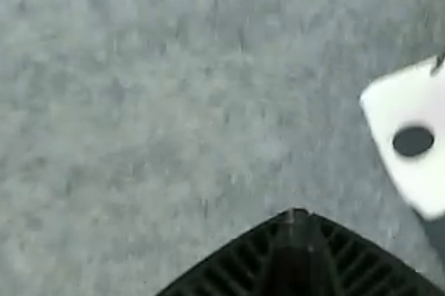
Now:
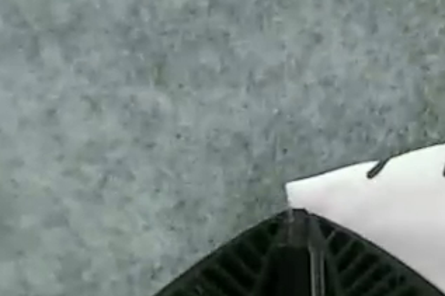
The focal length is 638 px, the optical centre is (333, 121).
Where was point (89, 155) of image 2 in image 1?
[214, 103]
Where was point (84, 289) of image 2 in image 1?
[235, 188]
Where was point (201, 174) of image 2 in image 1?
[286, 96]
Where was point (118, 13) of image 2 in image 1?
[206, 9]
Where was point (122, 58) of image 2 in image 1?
[217, 36]
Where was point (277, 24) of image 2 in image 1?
out of view
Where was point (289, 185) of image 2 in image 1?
[345, 88]
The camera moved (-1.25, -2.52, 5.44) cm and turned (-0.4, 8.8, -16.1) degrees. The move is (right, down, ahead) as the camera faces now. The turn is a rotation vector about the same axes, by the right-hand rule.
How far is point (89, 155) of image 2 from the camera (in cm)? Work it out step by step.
Match in image 1: (214, 103)
Lens distortion: small
Corrected for the turn = (214, 103) rotated by (0.4, -8.8, 16.1) degrees = (121, 50)
Disparity in y = 50 - 155 = -105 px
Pixels from centre = 50 - 121 = -71 px
Depth = (focal length · move down - pixels from centre · move ahead) / disparity = (638 · (-2.52) - (-71) · 5.44) / (-105) = (-1607.76 - (-386.24)) / (-105) = -1221.52 / (-105) = 11.6 cm
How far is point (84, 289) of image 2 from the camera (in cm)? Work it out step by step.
Match in image 1: (235, 188)
Lens distortion: small
Corrected for the turn = (235, 188) rotated by (0.4, -8.8, 16.1) degrees = (118, 141)
Disparity in y = 141 - 289 = -148 px
Pixels from centre = 141 - 121 = 20 px
Depth = (focal length · move down - pixels from centre · move ahead) / disparity = (638 · (-2.52) - 20 · 5.44) / (-148) = (-1607.76 - 108.8) / (-148) = -1716.56 / (-148) = 11.6 cm
